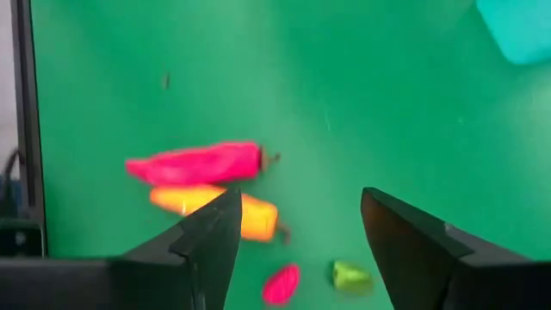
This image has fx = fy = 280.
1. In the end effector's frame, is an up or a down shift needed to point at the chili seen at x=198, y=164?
Down.
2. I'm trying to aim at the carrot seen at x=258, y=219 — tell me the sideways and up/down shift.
2.5 cm left, 9.0 cm down.
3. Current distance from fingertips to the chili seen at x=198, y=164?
17.9 cm.
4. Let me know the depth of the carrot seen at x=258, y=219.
25.7 cm.
